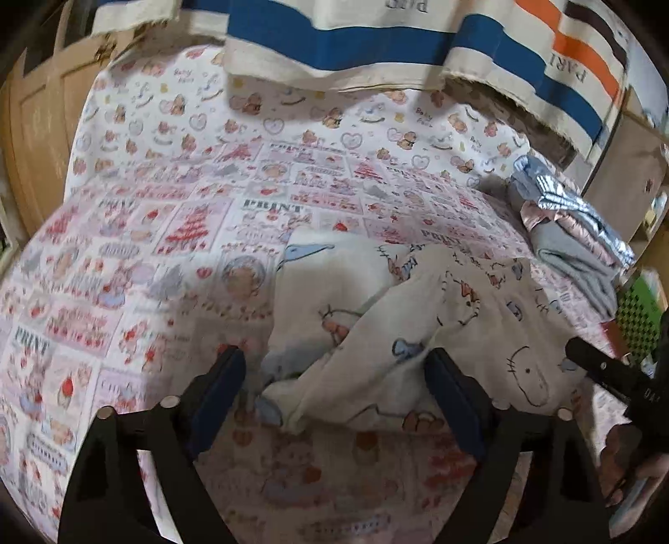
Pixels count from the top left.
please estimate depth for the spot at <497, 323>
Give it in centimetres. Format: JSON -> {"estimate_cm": 12.1}
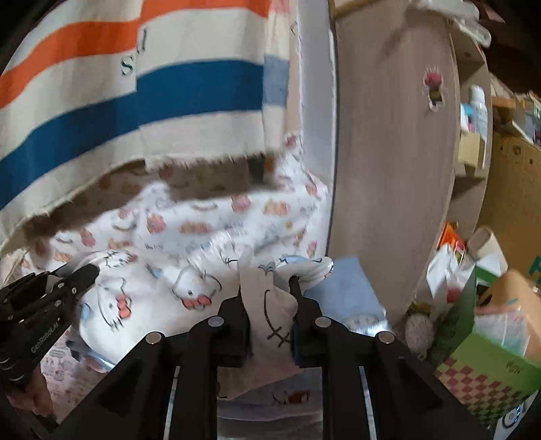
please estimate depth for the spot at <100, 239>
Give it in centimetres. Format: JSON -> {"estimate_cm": 23.8}
